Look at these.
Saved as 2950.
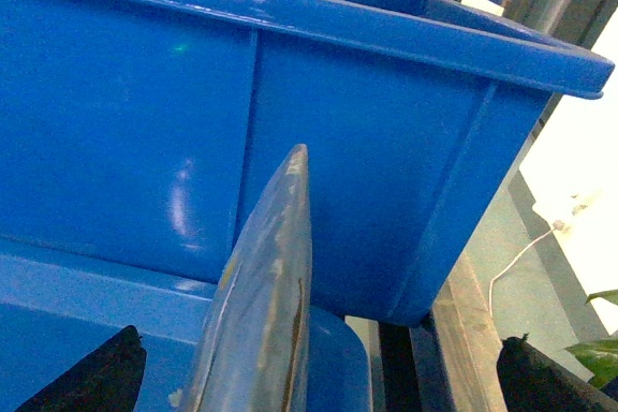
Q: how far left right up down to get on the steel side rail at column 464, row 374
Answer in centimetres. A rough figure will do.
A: 9 cm right, 11 cm down
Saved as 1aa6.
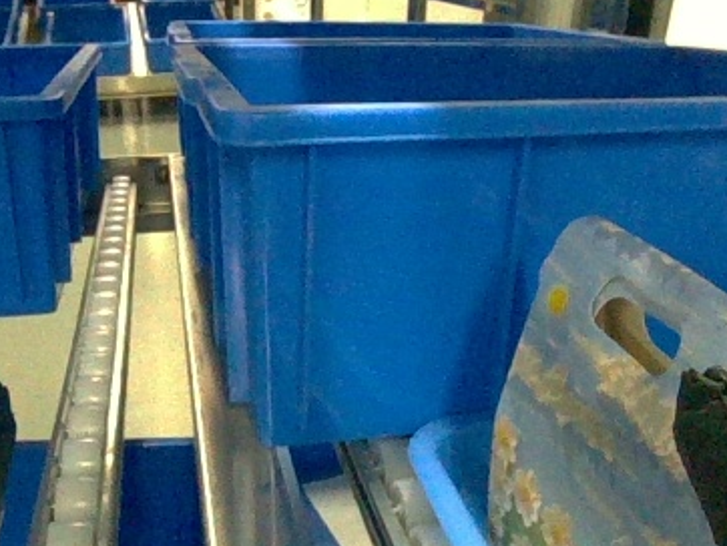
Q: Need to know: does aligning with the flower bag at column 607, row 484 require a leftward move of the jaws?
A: no
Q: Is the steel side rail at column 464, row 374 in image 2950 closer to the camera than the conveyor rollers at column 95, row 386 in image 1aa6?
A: yes
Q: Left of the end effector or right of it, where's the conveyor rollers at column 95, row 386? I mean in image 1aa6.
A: left
